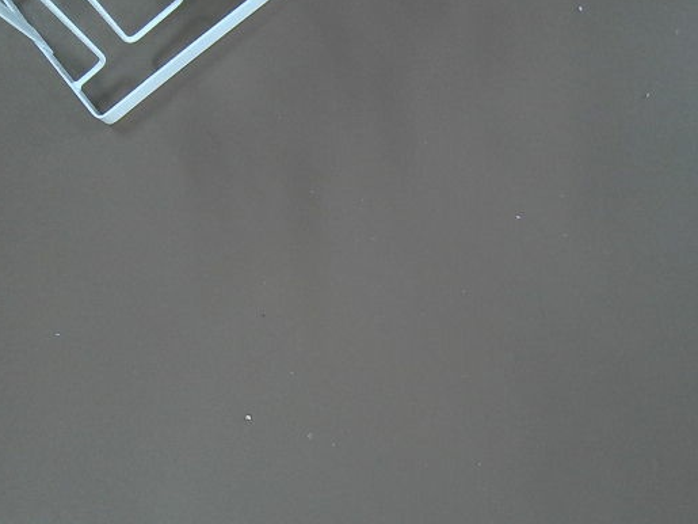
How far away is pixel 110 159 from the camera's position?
1.259ft

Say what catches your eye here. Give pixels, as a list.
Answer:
- wire rack [103,18]

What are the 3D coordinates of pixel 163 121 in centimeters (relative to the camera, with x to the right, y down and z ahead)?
(-11.1, -8.4, 38.4)

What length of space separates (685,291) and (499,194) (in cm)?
12.5

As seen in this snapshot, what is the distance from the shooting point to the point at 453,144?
37.8 cm

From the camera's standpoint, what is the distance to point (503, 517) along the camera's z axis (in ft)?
1.202

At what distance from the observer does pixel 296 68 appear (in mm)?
383

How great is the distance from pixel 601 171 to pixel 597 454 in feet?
0.552

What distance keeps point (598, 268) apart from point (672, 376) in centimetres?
7.8

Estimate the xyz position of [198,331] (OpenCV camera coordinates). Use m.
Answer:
(-0.089, 0.042, 0.377)

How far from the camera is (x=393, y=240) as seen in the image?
37.6cm

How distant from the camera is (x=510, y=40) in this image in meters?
0.379

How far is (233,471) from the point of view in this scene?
373mm

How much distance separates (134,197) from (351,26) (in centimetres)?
16.5

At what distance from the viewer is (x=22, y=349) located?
14.95 inches
